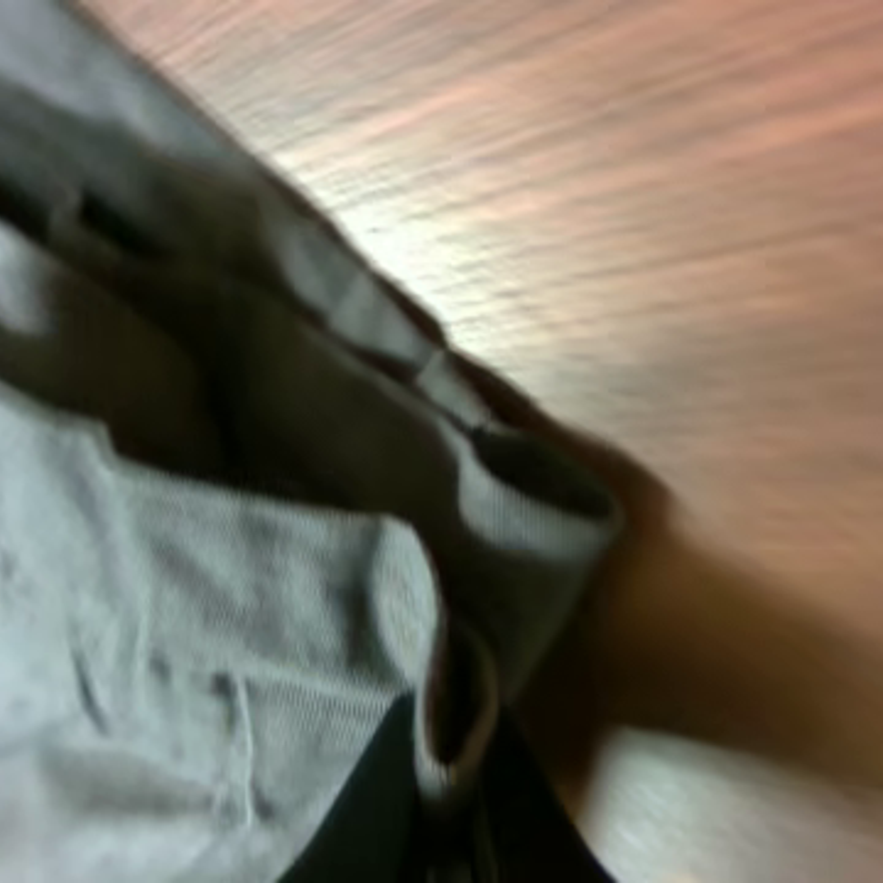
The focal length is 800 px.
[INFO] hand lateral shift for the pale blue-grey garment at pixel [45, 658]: left 8 cm
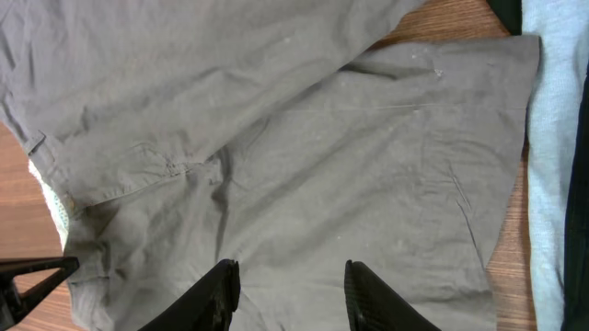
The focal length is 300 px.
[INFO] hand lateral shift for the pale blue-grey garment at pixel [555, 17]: right 15 cm
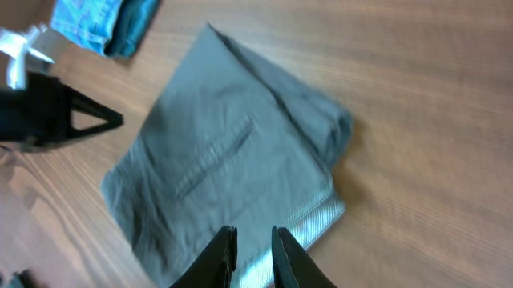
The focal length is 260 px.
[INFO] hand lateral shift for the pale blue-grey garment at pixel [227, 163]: left 3 cm
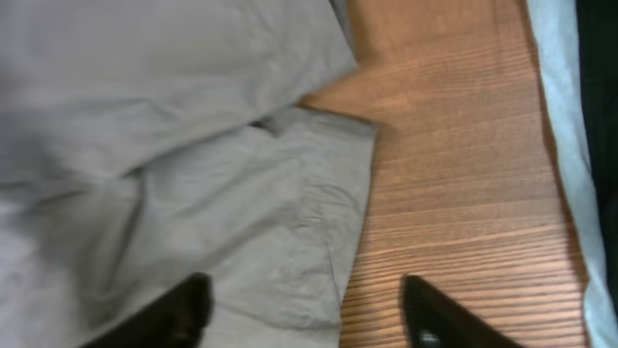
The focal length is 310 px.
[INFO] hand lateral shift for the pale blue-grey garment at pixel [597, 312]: right 23 cm
